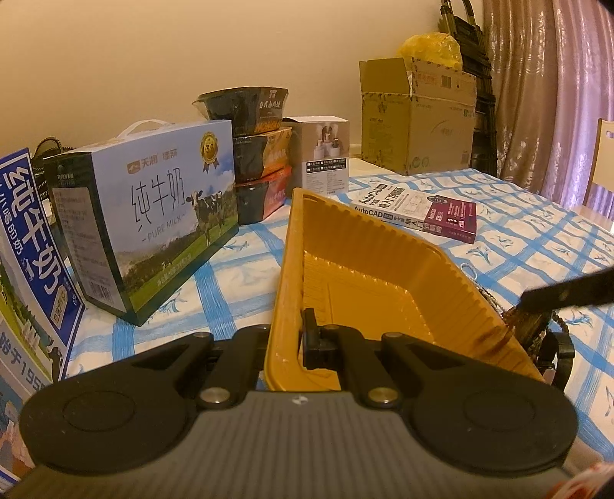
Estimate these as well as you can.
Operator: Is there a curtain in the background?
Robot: Yes, on the right.
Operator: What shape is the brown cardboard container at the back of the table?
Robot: It is a rectangular box.
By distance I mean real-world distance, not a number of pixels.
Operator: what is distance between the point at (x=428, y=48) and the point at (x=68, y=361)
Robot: approx. 1608 mm
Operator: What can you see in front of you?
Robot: A yellow-orange bin stands in front of a dark gripper on a table with a blue and white cloth, with milk cartons, packages and a cardboard box around it.
